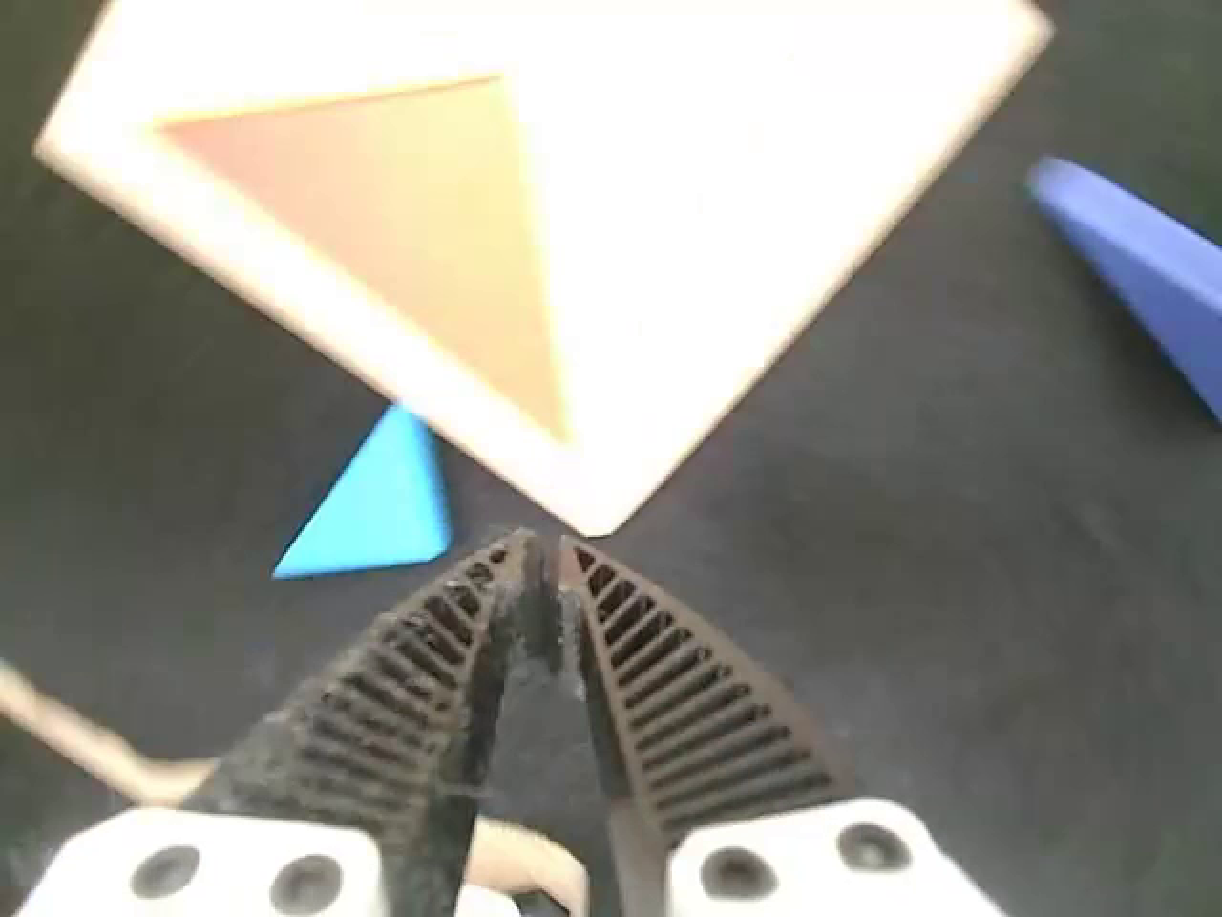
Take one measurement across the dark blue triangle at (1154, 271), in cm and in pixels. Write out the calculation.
True size ≈ 1.9 cm
Endpoints: (1121, 299), (1198, 235)
Size in pixels = √((1198 - 1121)² + (299 - 235)²) = 100 px
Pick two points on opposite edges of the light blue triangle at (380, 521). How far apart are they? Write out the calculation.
True size ≈ 2.5 cm
Endpoints: (332, 487), (433, 559)
Size in pixels = √((433 - 332)² + (559 - 487)²) = 124 px
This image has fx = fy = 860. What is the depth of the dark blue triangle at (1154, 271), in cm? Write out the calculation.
Depth = focal length · true size / size in pixels = 860 · 1.9 / 100 = 16.3 cm
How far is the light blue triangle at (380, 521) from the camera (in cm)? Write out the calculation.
Depth = focal length · true size / size in pixels = 860 · 2.5 / 124 = 17.3 cm
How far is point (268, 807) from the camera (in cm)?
8.1
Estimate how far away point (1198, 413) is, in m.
0.18
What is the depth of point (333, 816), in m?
0.08
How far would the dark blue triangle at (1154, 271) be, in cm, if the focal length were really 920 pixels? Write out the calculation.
Depth = focal length · true size / size in pixels = 920 · 1.9 / 100 = 17.5 cm
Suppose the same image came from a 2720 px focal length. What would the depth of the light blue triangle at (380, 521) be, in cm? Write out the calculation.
Depth = focal length · true size / size in pixels = 2720 · 2.5 / 124 = 54.8 cm
